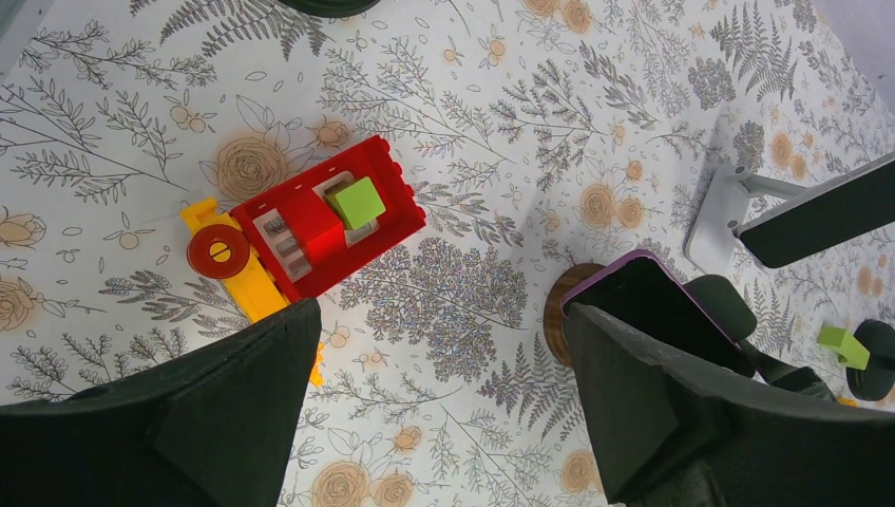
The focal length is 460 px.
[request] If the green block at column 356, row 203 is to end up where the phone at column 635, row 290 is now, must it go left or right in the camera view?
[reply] right
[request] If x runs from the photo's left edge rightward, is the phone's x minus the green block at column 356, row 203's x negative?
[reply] no
